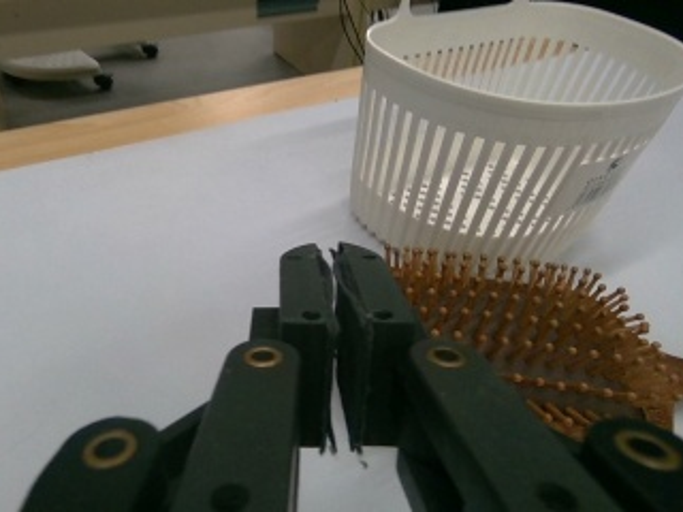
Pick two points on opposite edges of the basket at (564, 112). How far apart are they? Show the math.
Actual size: about 12.9 cm
Edge pixels: (359, 113), (648, 141)
Size in pixels = sqrt((648 - 359)^2 + (141 - 113)^2) = 290 px
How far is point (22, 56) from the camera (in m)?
1.184
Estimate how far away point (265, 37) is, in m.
2.236
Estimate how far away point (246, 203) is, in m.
0.287
